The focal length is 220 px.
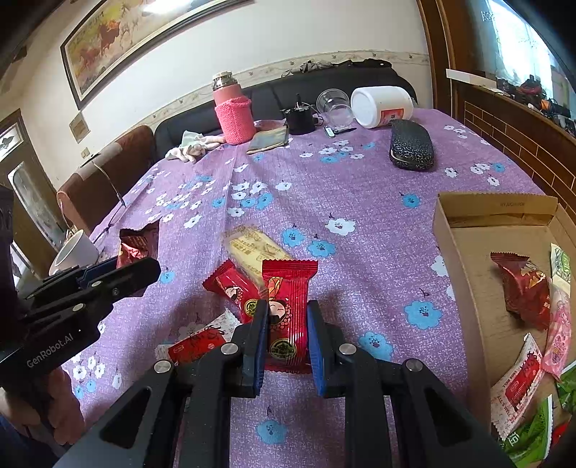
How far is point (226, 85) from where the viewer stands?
39.1cm

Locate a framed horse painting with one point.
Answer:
(119, 32)

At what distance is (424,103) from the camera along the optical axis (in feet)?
3.697

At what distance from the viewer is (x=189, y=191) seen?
359 millimetres

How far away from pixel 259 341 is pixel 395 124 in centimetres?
35.4

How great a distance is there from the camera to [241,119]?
440mm

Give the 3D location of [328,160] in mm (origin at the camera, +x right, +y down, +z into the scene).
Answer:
(66, -131, 305)

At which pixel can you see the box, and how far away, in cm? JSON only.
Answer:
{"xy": [464, 273], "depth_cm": 10.2}

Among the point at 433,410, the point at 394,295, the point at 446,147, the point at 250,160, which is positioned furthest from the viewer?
the point at 250,160

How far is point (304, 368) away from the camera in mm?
105

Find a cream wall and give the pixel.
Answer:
[251, 39]

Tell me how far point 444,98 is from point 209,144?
1.478 m

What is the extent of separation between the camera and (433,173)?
22.4 centimetres

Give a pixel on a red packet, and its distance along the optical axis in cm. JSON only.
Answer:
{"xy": [288, 288], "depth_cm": 12.3}

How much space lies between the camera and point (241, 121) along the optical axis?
442 mm

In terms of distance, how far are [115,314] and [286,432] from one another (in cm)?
22.8

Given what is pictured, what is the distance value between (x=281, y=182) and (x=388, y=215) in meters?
0.147

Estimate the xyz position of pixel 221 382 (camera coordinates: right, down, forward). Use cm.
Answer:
(-2.1, 4.4, 6.1)

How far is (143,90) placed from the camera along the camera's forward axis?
1194mm

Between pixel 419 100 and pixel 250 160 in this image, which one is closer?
pixel 250 160

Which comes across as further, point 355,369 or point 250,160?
point 250,160
